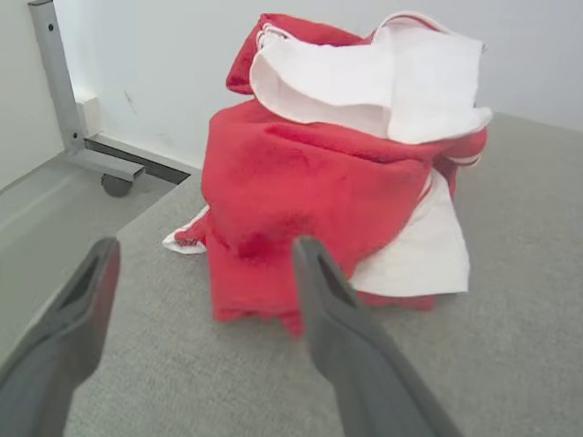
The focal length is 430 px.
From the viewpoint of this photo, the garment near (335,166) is 19.6 cm away.
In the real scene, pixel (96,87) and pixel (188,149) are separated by 24.7 cm, point to point.
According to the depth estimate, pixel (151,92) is 80.2 cm from the camera.
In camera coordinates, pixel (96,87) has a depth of 84.7 cm.
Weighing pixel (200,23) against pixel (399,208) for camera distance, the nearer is pixel (399,208).
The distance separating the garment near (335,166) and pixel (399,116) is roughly 5.6 cm.
